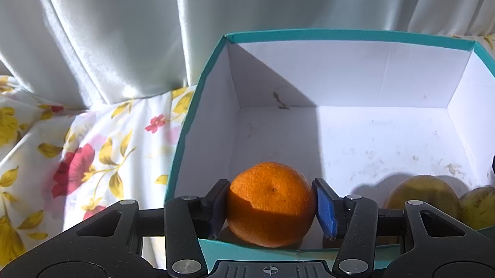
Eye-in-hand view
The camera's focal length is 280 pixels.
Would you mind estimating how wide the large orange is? 4.0 centimetres.
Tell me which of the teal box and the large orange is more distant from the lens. The teal box.
